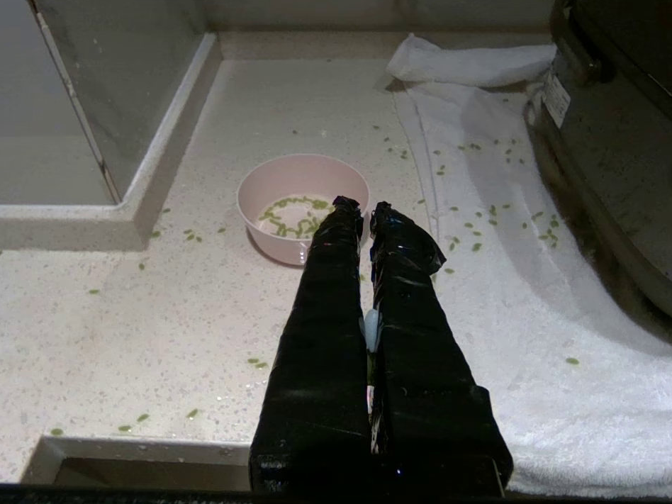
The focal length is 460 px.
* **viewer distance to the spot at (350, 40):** 68 cm.
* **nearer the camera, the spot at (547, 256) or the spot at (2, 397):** The spot at (2, 397).
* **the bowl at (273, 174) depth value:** 45 cm.
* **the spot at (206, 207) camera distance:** 46 cm.
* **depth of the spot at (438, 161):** 52 cm.
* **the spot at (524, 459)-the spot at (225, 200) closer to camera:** The spot at (524, 459).
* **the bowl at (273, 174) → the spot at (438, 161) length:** 19 cm.
